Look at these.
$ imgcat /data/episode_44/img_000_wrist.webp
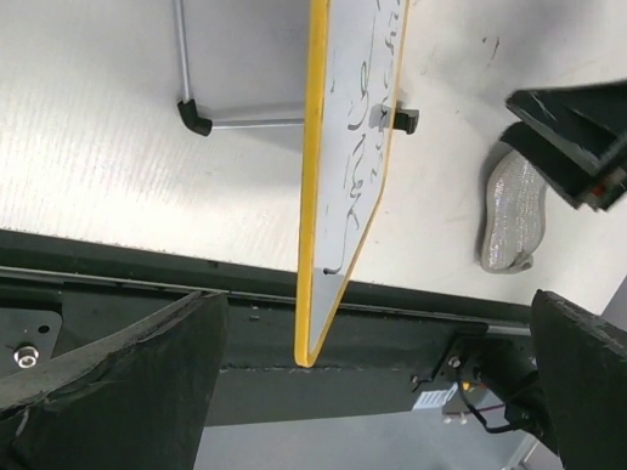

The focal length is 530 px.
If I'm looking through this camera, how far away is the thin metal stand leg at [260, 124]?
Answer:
35.8cm.
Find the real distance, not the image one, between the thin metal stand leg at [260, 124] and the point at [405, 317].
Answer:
27.6cm.
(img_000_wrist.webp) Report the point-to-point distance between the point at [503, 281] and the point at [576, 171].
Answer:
24.8cm.
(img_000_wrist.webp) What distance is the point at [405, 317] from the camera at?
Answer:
54.2cm.
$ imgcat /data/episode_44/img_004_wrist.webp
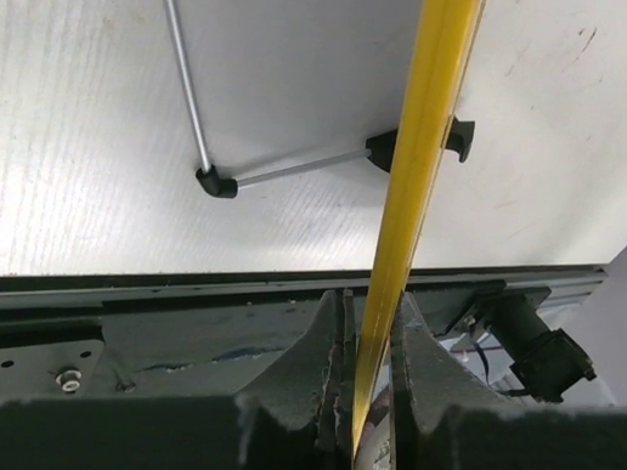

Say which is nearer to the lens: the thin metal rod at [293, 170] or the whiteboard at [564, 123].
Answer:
The thin metal rod.
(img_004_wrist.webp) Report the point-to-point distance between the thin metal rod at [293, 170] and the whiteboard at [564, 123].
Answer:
24.2cm.
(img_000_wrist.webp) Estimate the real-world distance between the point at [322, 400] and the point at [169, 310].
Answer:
43.8cm.
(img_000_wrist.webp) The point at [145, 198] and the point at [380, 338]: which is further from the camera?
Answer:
The point at [380, 338].
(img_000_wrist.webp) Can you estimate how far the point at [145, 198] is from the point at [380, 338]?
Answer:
28.5cm.
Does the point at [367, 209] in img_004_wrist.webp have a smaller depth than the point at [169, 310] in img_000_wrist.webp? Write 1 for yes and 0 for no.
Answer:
0
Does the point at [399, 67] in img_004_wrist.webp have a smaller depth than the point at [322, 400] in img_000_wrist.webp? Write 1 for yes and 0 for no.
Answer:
1
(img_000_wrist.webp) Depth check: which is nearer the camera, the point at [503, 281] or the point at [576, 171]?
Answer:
The point at [576, 171].
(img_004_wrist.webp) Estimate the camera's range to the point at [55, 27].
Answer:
20.0cm.
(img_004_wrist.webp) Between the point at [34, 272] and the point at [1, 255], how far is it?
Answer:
1.9cm.
